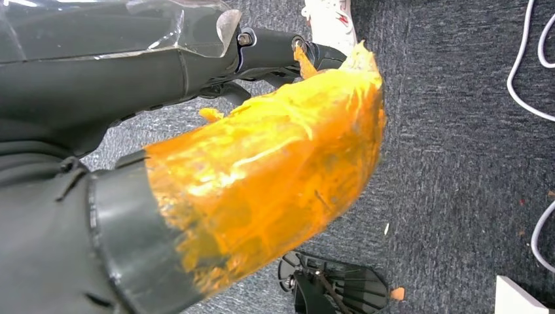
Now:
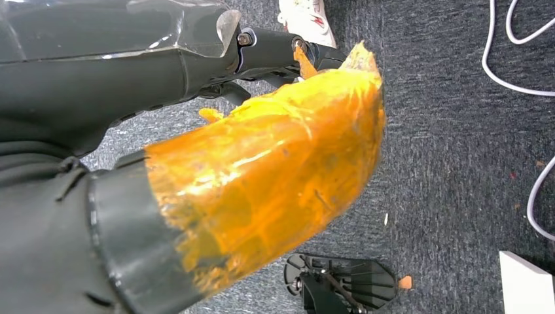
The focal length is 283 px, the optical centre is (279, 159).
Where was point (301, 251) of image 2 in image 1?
[297, 249]
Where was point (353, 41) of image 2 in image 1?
[375, 44]
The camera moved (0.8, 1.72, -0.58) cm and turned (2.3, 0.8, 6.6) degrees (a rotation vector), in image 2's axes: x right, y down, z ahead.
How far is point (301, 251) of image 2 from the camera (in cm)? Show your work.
In image 1: (297, 249)
Lens distortion: small
Corrected for the turn = (297, 249) rotated by (-2.3, -0.8, -6.6) degrees = (304, 259)
Shift in y = 259 - 251 = 8 px, too small to triangulate
Depth: about 67.3 cm
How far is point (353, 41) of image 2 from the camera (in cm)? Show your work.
In image 1: (375, 44)
Lens distortion: small
Corrected for the turn = (375, 44) rotated by (-2.3, -0.8, -6.6) degrees = (356, 48)
Shift in y = 48 - 41 = 7 px, too small to triangulate
Depth: about 66.8 cm
